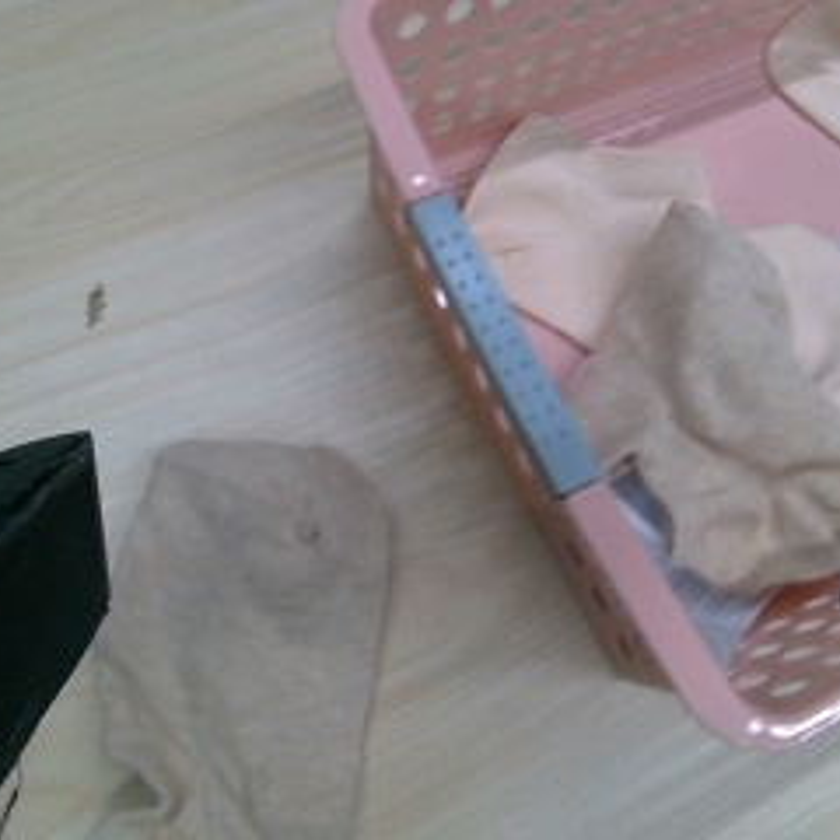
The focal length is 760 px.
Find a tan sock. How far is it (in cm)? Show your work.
Position in the image: (701, 407)
Edges: (638, 272), (798, 579)
Size in pixels = √((798 - 638)² + (579 - 272)²) = 346 px
Actual size ≈ 10.8 cm
Distance = focal length · actual size / size in pixels = 760 · 10.8 / 346 = 23.7 cm
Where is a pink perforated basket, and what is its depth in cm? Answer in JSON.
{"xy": [638, 68], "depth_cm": 28.4}
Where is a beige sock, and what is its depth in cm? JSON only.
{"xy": [239, 638], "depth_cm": 23.5}
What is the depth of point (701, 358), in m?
0.228
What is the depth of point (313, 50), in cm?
29.8
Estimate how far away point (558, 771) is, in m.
0.230
